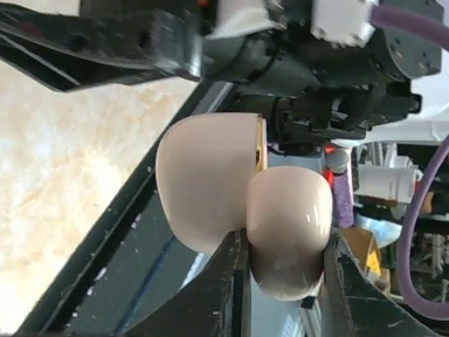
the pale cream earbud located at (289, 210) physical width (mm)	20
